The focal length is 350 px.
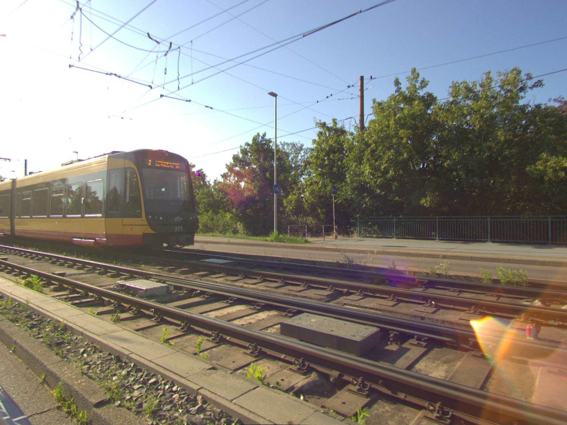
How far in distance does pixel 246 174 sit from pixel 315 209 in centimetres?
812

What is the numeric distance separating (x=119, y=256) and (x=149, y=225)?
8.65ft

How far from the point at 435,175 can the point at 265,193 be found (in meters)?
14.4

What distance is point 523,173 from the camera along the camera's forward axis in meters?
17.6

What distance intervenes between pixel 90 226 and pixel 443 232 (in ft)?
59.4

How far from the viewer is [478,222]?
19119mm

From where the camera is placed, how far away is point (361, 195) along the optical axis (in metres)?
21.9

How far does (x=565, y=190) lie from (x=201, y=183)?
52.1 feet

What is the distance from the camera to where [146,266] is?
10.5m

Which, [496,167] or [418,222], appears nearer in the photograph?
[496,167]

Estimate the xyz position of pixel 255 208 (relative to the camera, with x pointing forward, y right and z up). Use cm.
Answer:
(2943, -233, 32)

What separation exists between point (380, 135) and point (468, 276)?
1435 cm

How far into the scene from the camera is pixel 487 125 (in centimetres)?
1786

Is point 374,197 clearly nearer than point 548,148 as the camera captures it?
No

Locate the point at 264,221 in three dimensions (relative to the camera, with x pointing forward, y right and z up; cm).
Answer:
(2974, -163, -73)

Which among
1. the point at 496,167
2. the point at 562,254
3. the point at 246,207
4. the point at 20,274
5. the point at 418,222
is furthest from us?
the point at 246,207

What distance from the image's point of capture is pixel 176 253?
11545 millimetres

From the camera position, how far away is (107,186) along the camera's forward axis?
15.7 m

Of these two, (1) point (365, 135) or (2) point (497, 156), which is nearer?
(2) point (497, 156)

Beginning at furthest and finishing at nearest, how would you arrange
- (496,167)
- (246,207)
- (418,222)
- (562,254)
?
(246,207) → (418,222) → (496,167) → (562,254)

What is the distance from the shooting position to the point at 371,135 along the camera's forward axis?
816 inches

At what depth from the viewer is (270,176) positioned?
1261 inches

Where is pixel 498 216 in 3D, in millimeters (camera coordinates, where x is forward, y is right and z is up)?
(19287, 11423, -195)
